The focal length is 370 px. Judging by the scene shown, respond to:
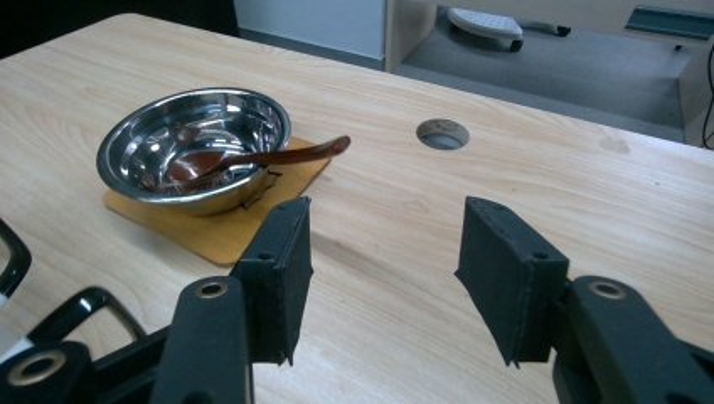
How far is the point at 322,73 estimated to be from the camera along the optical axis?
43.0 cm

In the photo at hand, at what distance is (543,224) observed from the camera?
269mm

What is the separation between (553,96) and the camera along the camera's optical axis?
147.8 centimetres

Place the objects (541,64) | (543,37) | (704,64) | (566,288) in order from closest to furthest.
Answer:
(566,288) → (704,64) → (541,64) → (543,37)

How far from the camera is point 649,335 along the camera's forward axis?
55mm

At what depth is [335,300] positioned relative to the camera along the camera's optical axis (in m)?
0.230

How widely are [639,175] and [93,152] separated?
1.579 ft

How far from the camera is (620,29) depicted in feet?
3.696

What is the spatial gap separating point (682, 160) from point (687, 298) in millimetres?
154

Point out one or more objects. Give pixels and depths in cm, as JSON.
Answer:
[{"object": "brown spoon", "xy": [253, 159], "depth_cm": 23.9}]

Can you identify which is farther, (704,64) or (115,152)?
(704,64)

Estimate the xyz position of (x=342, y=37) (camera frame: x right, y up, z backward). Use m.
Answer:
(-0.058, 0.721, -1.604)

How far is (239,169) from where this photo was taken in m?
0.262

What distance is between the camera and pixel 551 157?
1.055 ft

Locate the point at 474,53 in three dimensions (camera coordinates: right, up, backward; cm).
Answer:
(56.5, 71.0, -173.9)

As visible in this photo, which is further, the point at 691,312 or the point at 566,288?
the point at 691,312

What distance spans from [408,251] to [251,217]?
0.385 feet

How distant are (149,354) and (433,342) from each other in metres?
0.178
